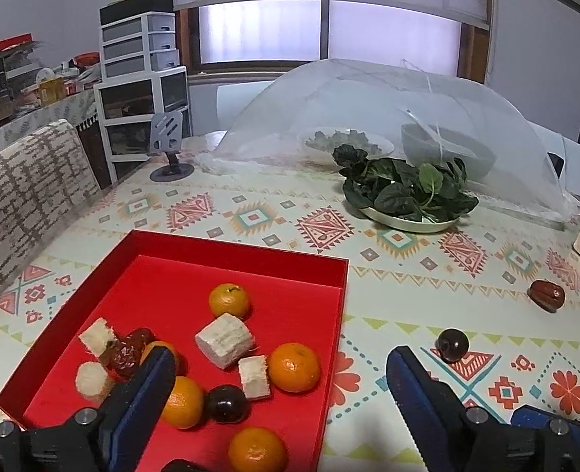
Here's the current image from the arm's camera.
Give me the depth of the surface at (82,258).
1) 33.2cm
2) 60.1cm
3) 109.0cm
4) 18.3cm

1) 33.2cm

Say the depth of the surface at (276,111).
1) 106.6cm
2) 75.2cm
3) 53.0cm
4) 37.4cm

3) 53.0cm

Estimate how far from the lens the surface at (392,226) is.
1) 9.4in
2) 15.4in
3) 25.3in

2) 15.4in

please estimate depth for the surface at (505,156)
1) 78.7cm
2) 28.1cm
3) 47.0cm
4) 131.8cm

3) 47.0cm

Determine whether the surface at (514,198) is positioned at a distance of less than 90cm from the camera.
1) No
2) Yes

2) Yes

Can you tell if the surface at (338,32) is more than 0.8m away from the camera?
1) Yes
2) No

1) Yes

